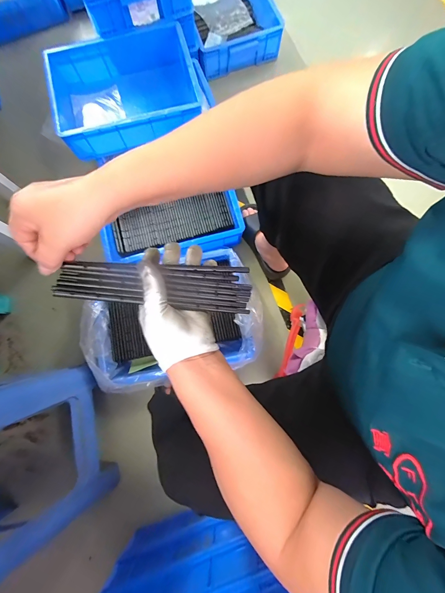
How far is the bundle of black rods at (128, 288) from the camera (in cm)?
31.9
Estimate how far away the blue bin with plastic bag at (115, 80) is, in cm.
78.7
